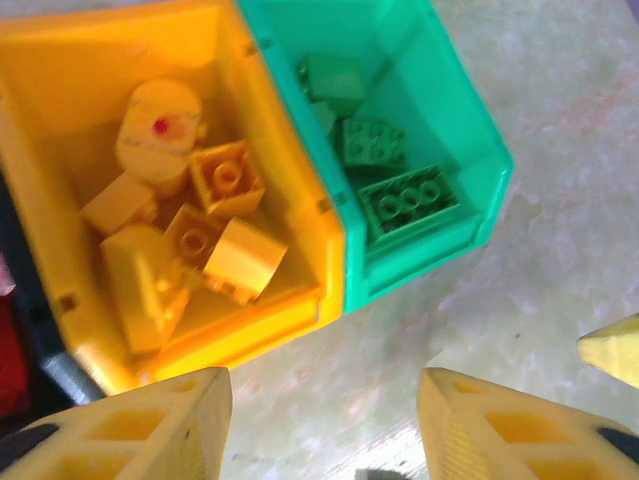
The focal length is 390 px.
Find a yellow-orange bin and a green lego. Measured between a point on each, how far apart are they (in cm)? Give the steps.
Yellow-orange bin: at (72, 69), depth: about 19.0 cm
Green lego: at (400, 202), depth: about 24.1 cm
Offset in the image plane: about 18.1 cm
Depth offset = 24.1 - 19.0 = 5.1 cm
Straight-line distance = sqrt(offset in the image plane^2 + depth offset^2) = sqrt(18.1^2 + 5.1^2) = 18.8 cm
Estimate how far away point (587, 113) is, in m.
0.383
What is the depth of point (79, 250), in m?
0.170
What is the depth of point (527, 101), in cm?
36.1
